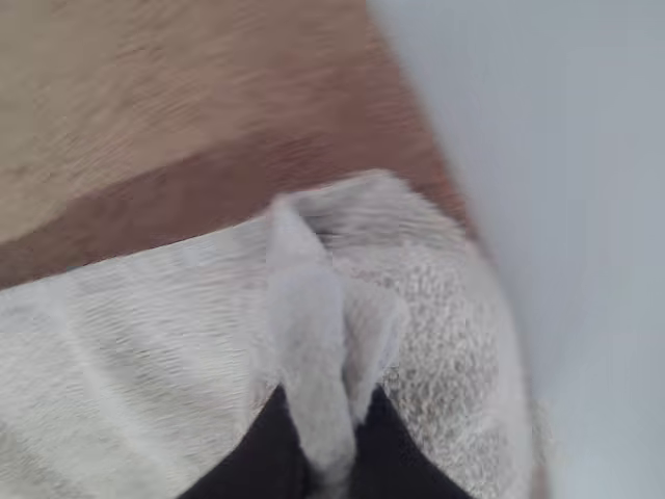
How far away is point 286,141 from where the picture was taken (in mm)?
151

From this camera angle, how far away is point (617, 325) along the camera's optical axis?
0.156 metres

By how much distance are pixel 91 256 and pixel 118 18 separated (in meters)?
0.076

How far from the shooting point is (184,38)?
146mm

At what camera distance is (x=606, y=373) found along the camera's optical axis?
0.160 m

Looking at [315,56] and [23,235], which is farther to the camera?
[23,235]

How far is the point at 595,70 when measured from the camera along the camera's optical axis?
13.7 cm

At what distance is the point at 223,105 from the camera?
15.0cm

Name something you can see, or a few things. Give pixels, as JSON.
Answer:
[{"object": "towel", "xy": [136, 364]}]

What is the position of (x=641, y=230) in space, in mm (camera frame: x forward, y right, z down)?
(147, 89, -10)

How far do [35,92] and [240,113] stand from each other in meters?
0.074

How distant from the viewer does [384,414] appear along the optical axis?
0.076 meters

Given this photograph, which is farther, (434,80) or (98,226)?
(98,226)

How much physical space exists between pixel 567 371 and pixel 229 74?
13.3 cm

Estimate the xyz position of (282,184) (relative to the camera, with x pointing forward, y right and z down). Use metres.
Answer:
(0.154, -0.016, -0.021)

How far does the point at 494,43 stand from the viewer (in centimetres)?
13.9

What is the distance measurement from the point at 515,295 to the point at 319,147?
69 millimetres

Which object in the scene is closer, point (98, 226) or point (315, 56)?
point (315, 56)
